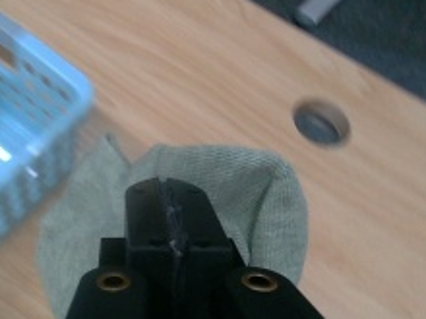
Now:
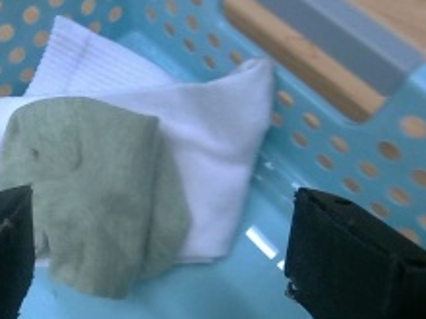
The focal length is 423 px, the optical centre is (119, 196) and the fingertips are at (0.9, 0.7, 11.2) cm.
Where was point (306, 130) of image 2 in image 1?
[0, 84]
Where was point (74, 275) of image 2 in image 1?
out of view
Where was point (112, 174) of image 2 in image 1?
out of view
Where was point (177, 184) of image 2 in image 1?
out of view
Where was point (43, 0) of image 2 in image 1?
out of view
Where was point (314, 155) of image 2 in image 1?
[12, 101]
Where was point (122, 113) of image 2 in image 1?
out of view
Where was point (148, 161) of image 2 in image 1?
out of view
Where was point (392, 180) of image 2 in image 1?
[39, 104]
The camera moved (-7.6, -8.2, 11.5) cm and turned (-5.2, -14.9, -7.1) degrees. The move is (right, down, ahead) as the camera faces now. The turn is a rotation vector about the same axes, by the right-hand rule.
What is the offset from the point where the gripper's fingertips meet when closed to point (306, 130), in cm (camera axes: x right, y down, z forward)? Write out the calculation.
Same point in image 1: (0, 84)
Lens distortion: small
Without the rotation = (0, 84) rotated by (5.2, 14.9, 7.1) degrees = (128, 39)
Shift in x = 128 - 306 = -178 px
Pixels from centre = 128 - 119 = 9 px
Depth = (focal length × move right - pixels from centre × move ahead) / shift = (423 × (-7.6) - 9 × 11.5) / (-178) = (-3214.8 - 103.5) / (-178) = -3318.3 / (-178) = 18.6 cm
Right of the camera = (x - centre x) × depth / focal length = (306 - 119) × 18.6 / 423 = 8.2 cm
Down from the camera = (y - centre y) × depth / focal length = (130 - 196) × 18.6 / 423 = -2.9 cm
From the fingertips = (right, down, depth) - fingertips = (8.2, -2.9, 18.6) - (0.9, 0.7, 11.2) = (7.3, -3.6, 7.4) cm
Between the fingers? no
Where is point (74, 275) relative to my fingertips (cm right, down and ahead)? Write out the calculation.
Same point in image 1: out of view, so can't triangulate
Estimated depth ≈ 16.9 cm
Right of the camera = (x - centre x) × depth / focal length = (74 - 119) × 16.9 / 423 = -1.8 cm
Down from the camera = (y - centre y) × depth / focal length = (275 - 196) × 16.9 / 423 = 3.2 cm
From the fingertips = (right, down, depth) - fingertips = (-1.8, 3.2, 16.9) - (0.9, 0.7, 11.2) = (-2.7, 2.5, 5.7) cm
Between the fingers? no
